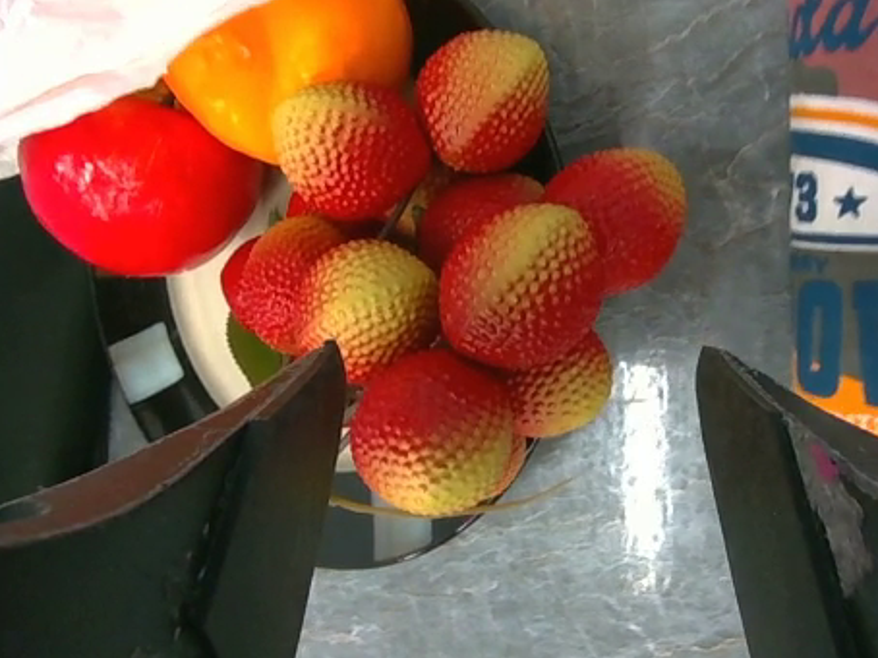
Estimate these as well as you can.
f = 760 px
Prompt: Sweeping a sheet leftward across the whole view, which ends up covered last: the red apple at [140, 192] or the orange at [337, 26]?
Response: the red apple

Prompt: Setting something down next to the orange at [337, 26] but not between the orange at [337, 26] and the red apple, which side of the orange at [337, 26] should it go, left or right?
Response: right

